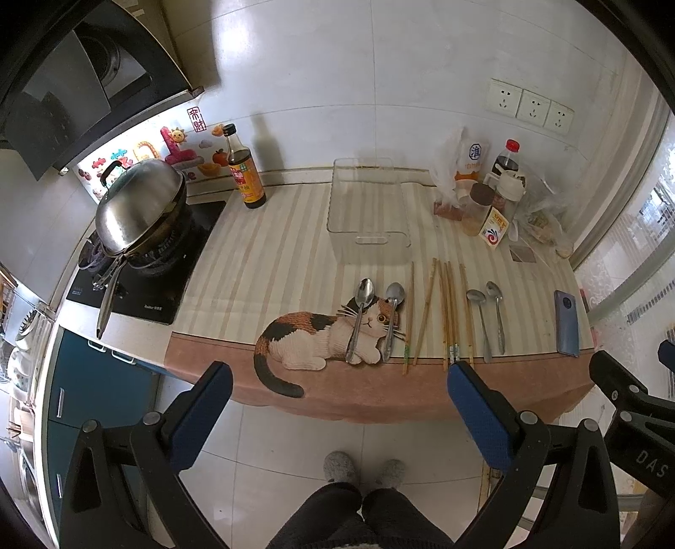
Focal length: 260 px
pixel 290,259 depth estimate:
55.9 centimetres
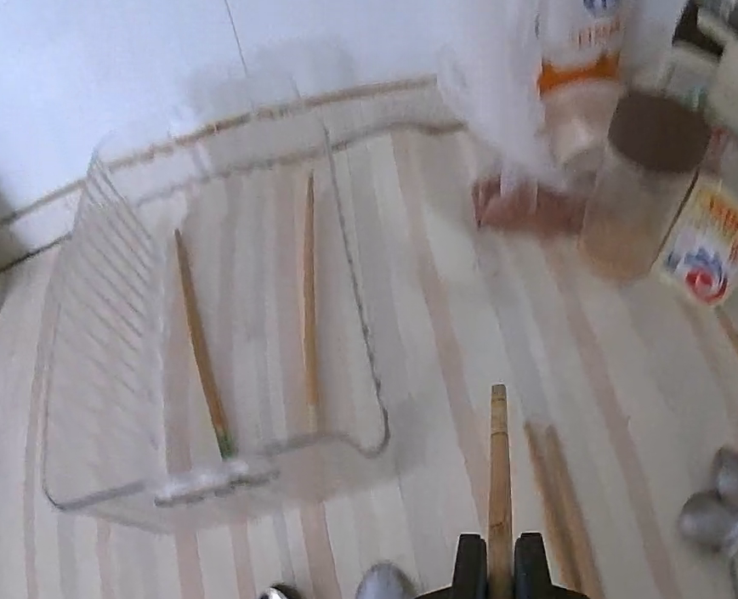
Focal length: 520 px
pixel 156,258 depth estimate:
39.4 centimetres
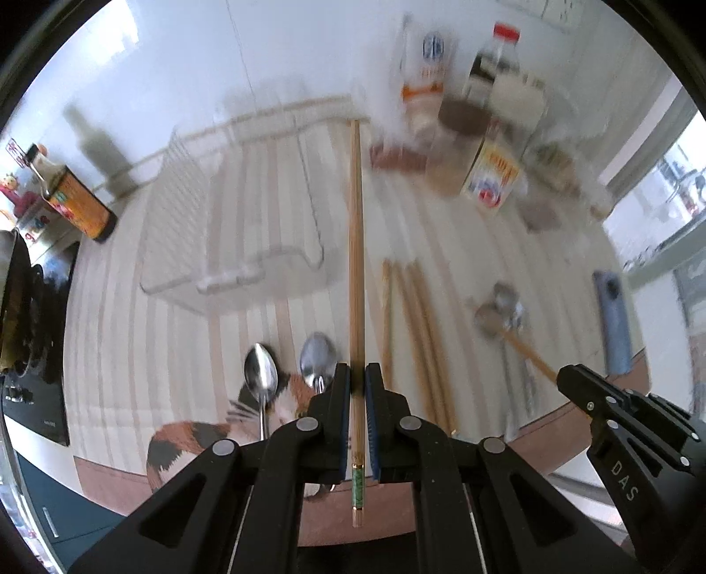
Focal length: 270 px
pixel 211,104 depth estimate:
28.2 centimetres
